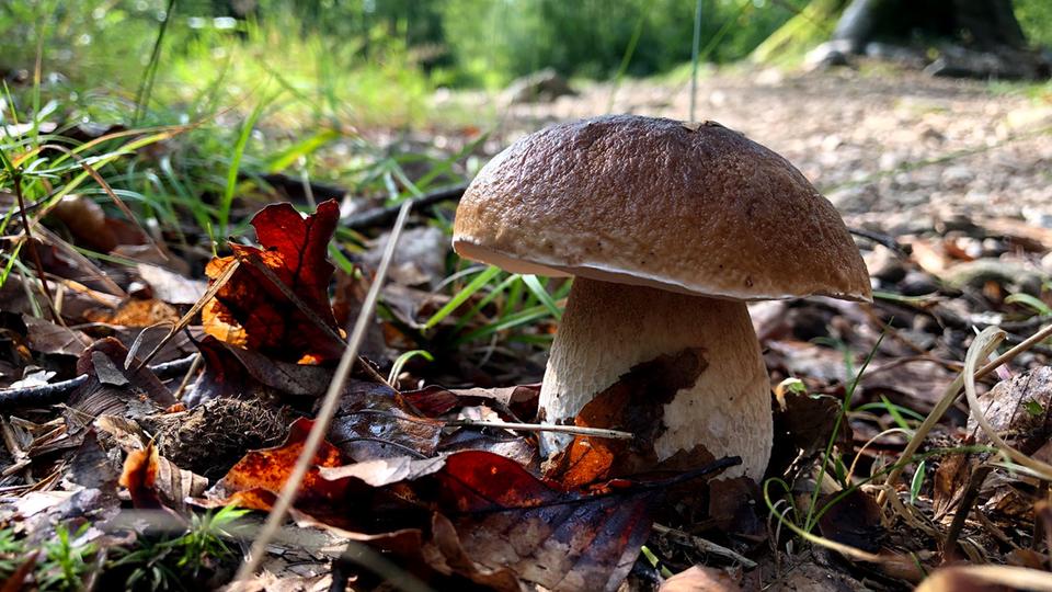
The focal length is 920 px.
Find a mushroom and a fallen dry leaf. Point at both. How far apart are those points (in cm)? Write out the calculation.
Mushroom: at (660, 263), depth ≈ 26.9 cm
Fallen dry leaf: at (632, 419), depth ≈ 30.8 cm
Offset in the image plane ≈ 5.1 cm
Depth offset = 30.8 − 26.9 = 3.9 cm
Total distance = √(offset in the image plane² + depth offset²) = √(5.1² + 3.9²) = 6.4 cm
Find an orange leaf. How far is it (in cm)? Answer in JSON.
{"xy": [272, 302], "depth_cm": 32.1}
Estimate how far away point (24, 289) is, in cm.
34.8
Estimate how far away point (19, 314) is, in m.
0.339
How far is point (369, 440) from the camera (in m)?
0.295
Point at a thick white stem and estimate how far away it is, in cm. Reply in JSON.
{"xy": [650, 334], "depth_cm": 31.3}
